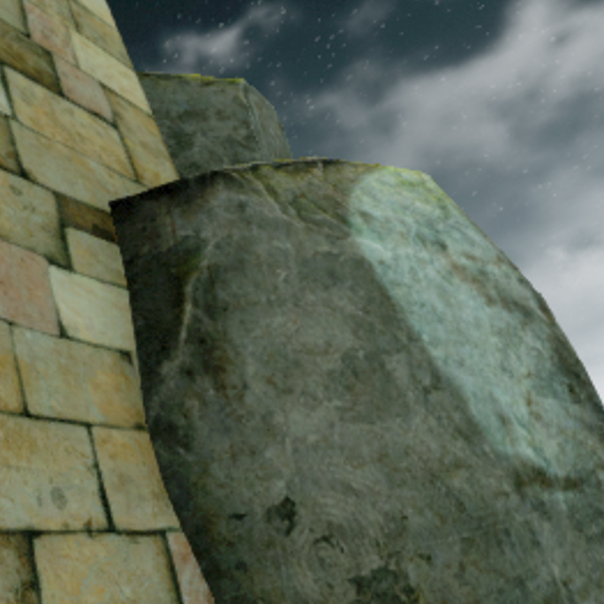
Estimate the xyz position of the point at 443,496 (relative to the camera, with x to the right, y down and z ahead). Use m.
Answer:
(0.47, 0.69, 2.77)

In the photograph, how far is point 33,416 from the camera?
197 cm

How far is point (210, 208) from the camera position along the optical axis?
2944 mm

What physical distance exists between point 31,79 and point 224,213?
1019 millimetres

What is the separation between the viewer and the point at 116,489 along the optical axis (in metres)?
2.11

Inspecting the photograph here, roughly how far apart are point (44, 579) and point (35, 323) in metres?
0.80

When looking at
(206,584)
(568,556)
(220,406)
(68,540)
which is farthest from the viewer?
(568,556)

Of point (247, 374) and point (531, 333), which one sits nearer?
point (247, 374)

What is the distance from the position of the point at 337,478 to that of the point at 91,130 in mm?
1832

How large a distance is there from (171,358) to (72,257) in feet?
1.68

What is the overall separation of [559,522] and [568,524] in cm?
6

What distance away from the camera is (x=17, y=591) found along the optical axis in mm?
1626

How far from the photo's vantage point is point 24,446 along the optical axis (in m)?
1.88

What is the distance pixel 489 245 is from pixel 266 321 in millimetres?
1299

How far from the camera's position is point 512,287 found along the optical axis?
11.4 feet

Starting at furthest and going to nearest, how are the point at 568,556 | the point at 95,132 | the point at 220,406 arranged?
the point at 95,132, the point at 568,556, the point at 220,406

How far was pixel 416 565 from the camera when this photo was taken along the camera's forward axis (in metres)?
2.61

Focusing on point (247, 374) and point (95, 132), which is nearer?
point (247, 374)

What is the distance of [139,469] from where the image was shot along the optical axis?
2.26 m

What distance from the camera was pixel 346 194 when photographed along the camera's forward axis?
11.2 feet

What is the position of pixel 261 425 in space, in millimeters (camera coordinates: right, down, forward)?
(-157, 428, 2572)

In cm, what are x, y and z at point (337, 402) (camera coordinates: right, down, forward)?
(10, 36, 275)

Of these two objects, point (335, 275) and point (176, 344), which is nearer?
point (176, 344)
